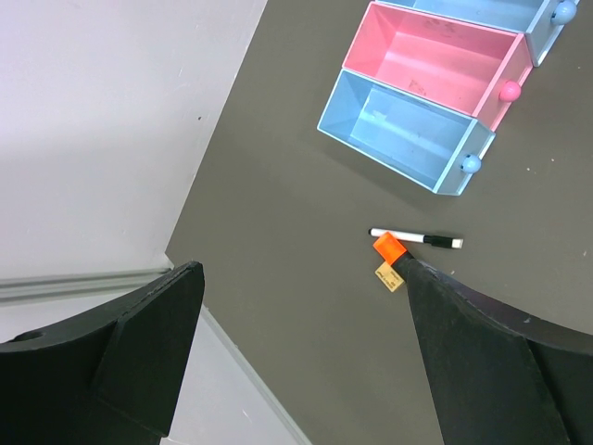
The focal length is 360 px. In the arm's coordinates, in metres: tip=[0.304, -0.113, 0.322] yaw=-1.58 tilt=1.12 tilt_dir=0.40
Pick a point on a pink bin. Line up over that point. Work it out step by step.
Pink bin: pixel (470, 69)
Going straight down, the gripper lands at: (487, 262)
Offset right in the image ≈ -0.003 m
Offset up in the image ≈ 0.210 m
Image right, in the arm's axes = (cos(yaw), sin(yaw)) = (cos(-1.58), sin(-1.58)) = (-0.009, -1.000)
Image up, in the arm's axes = (-sin(yaw), cos(yaw)) = (1.000, -0.009)
Move = offset right × image right + offset up × image up = -0.003 × (-0.009, -1.000) + 0.210 × (1.000, -0.009) = (0.210, 0.001) m
Target = tip + move = (0.304, -0.113) + (0.210, 0.001) = (0.514, -0.112) m
Distance to move = √(0.210² + 0.001²) = 0.210 m
Lined up before the move (within 0.02 m)? 0.210 ≥ 0.02, so no
